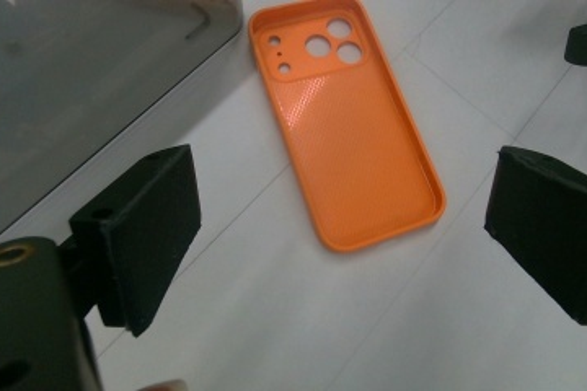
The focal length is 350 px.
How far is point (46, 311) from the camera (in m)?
0.05
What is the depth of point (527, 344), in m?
0.19
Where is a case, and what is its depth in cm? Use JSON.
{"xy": [351, 123], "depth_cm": 21.1}
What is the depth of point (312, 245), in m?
0.19
